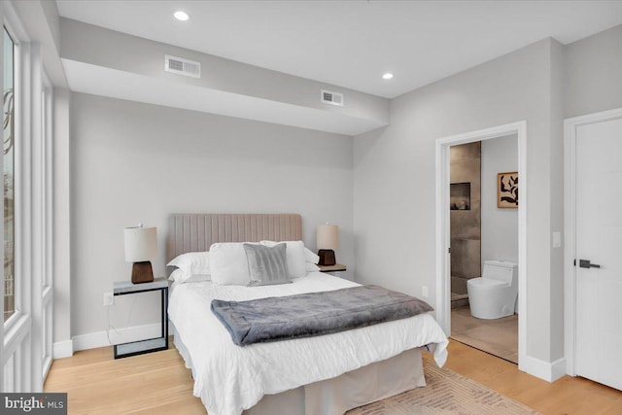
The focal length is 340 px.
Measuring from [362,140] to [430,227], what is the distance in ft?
5.40

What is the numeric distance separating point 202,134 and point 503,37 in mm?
3019

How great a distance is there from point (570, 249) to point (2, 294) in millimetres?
3758

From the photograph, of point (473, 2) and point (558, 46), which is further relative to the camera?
point (558, 46)

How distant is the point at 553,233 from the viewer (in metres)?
2.79

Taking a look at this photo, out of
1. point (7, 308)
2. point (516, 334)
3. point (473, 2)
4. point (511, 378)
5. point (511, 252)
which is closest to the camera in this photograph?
point (7, 308)

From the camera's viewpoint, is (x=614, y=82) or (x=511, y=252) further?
(x=511, y=252)

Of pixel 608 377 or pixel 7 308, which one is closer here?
pixel 7 308

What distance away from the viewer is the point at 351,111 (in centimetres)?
394

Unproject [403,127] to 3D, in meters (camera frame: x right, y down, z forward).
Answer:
(1.10, -0.94, 4.08)

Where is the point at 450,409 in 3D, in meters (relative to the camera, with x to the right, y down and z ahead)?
(0.94, 1.36, 2.32)

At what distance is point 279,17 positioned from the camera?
2525mm

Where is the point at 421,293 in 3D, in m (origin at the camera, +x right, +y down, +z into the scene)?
(1.23, 0.95, 3.84)

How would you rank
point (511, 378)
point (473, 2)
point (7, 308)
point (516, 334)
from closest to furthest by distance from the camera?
point (7, 308), point (473, 2), point (511, 378), point (516, 334)

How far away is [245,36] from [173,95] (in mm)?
992

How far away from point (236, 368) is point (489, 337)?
2.98 metres

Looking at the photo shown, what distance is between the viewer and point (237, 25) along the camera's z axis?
2635 mm

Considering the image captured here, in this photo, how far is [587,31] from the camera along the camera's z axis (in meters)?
2.68

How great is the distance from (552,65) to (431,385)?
2.72 m

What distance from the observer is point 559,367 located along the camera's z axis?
2811 millimetres

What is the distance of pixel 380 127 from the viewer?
441 cm

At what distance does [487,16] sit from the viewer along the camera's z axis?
8.17 ft

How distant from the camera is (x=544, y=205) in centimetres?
280
